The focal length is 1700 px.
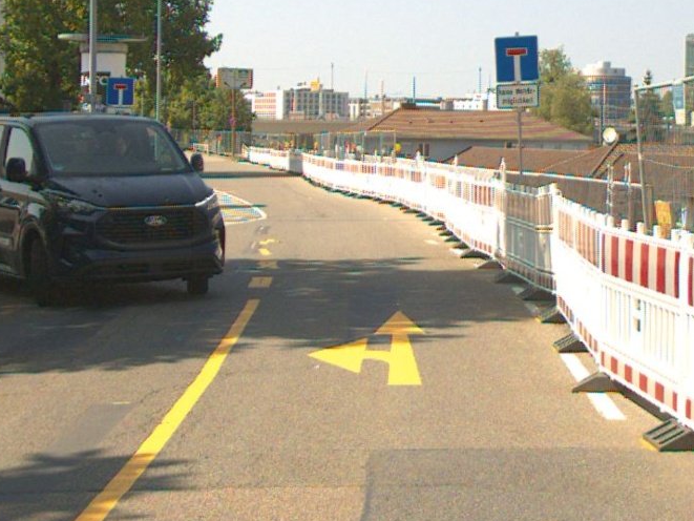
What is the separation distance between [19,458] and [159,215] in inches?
353

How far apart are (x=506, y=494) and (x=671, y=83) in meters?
5.39

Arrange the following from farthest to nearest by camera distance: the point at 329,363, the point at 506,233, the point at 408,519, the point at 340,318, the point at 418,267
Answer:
the point at 418,267
the point at 506,233
the point at 340,318
the point at 329,363
the point at 408,519

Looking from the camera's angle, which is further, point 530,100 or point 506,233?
point 530,100

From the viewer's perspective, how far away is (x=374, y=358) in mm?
13141

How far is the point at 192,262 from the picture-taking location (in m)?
18.1

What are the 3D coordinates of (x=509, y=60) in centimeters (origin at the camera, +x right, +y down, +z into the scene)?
(223, -261, 2310)

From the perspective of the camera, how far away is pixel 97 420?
34.2ft

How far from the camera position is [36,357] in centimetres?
1384

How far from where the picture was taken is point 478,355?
13029 mm

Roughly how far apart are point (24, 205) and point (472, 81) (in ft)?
23.1

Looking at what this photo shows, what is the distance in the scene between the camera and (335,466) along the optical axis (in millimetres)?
8656

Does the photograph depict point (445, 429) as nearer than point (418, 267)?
Yes

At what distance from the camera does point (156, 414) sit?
10.6 m

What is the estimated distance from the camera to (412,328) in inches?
592

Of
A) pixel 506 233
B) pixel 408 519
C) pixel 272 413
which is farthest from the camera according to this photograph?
pixel 506 233

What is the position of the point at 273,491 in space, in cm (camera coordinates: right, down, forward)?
(-35, 104, 813)

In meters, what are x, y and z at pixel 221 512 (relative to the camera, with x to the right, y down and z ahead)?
(-0.55, 1.05, 7.55)

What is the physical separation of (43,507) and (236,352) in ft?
19.5

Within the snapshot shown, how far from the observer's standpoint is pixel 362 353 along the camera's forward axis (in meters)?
13.4

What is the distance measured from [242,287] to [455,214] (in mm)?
9924

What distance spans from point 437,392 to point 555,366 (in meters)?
1.58

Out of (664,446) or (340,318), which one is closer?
(664,446)
